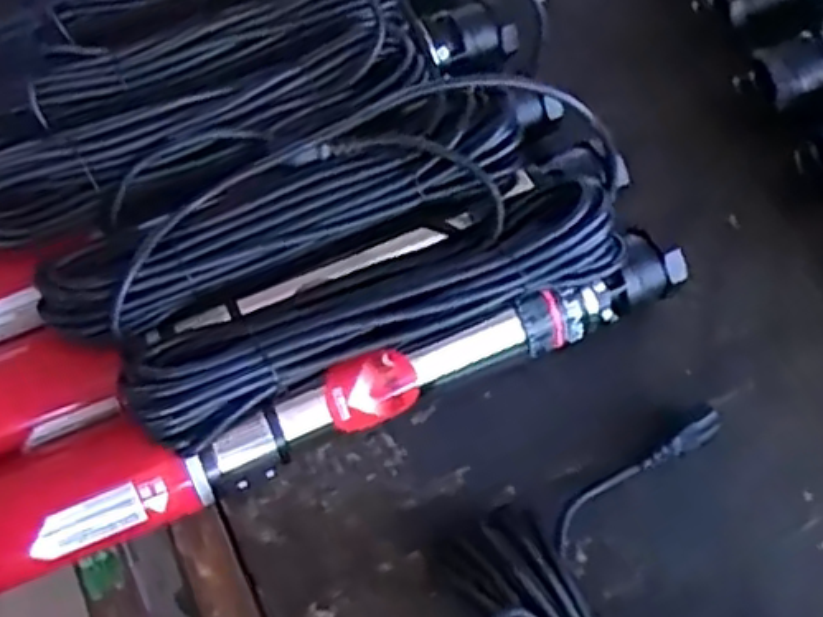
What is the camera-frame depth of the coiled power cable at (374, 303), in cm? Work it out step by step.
Edges: (130, 411), (612, 203)
Actual span parallel to the image plane ≈ 33.7 cm
Span in the image = √((612 − 130)² + (411 − 203)²) = 525 px
Focal length ≈ 920 px
Distance = focal length × actual span ÷ span in the image = 920 × 33.7 ÷ 525 = 59.1 cm
